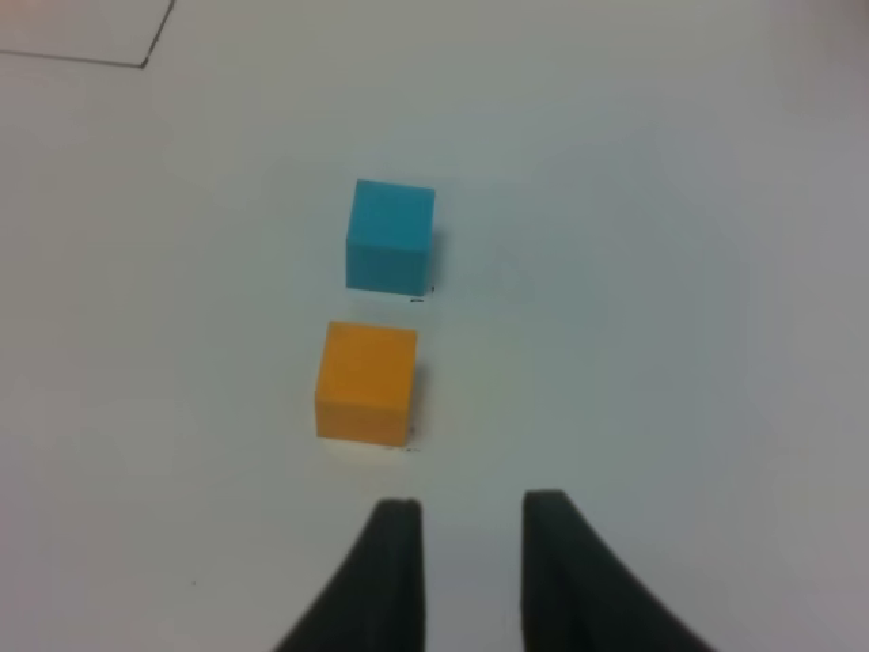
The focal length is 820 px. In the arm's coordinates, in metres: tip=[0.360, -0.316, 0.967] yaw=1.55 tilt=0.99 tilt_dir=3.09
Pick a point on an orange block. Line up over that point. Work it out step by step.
Orange block: pixel (370, 360)
Going straight down, the gripper lands: below the image
Error right in the image: about -0.024 m
Error up in the image: about 0.149 m
Image right, in the arm's axes = (cos(yaw), sin(yaw)) = (cos(1.55), sin(1.55)) = (0.021, 1.000)
Image up, in the arm's axes = (-sin(yaw), cos(yaw)) = (-1.000, 0.021)
Move = error right * image right + error up * image up = -0.024 * (0.021, 1.000) + 0.149 * (-1.000, 0.021) = (-0.150, -0.021) m
Target = tip + move = (0.360, -0.316) + (-0.150, -0.021) = (0.210, -0.337) m
Length of the move = sqrt((-0.150)^2 + (-0.021)^2) = 0.151 m
Lined up before the move (within 0.02 m)? 0.151 >= 0.02, so no
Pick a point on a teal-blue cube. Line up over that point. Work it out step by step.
Teal-blue cube: pixel (390, 218)
Going straight down, the gripper lands: below the image
Error right in the image: about -0.017 m
Error up in the image: about 0.230 m
Image right, in the arm's axes = (cos(yaw), sin(yaw)) = (cos(1.55), sin(1.55)) = (0.021, 1.000)
Image up, in the arm's axes = (-sin(yaw), cos(yaw)) = (-1.000, 0.021)
Move = error right * image right + error up * image up = -0.017 * (0.021, 1.000) + 0.230 * (-1.000, 0.021) = (-0.230, -0.012) m
Target = tip + move = (0.360, -0.316) + (-0.230, -0.012) = (0.130, -0.328) m
Length of the move = sqrt((-0.230)^2 + (-0.012)^2) = 0.230 m
Lined up before the move (within 0.02 m)? 0.230 >= 0.02, so no
